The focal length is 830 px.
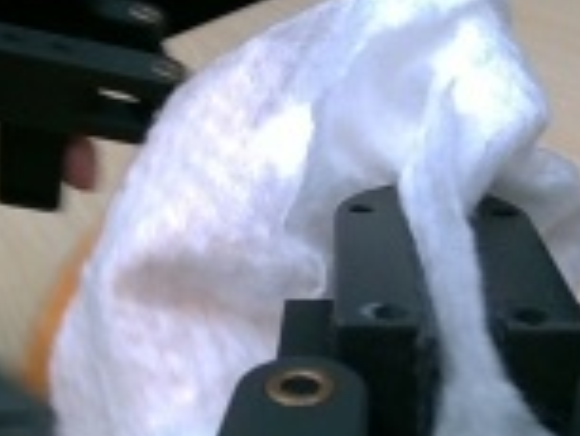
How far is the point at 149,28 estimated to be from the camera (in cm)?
20.7

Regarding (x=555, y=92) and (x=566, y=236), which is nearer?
(x=566, y=236)

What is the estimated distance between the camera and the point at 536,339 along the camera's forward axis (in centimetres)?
7.4

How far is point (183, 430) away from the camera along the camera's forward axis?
10.1cm

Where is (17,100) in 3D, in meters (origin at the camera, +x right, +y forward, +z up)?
(-0.060, 0.184, 0.026)

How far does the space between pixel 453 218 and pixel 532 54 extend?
0.38 m

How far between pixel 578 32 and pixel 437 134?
1.293ft

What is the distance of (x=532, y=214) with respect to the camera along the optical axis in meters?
0.10

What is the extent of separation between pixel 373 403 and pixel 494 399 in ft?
0.04

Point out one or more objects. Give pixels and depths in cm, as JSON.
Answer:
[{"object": "white wipe", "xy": [297, 210], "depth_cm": 10.9}]

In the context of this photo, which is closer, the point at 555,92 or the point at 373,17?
the point at 373,17

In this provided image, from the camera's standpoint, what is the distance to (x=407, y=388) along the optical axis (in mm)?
75

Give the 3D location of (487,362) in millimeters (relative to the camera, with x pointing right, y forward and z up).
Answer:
(19, 78, -14)

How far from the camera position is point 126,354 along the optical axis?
0.11m

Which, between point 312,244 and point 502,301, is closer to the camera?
point 502,301

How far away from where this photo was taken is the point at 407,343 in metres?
0.07

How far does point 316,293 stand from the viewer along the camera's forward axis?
107mm

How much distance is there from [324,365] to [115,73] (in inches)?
5.04
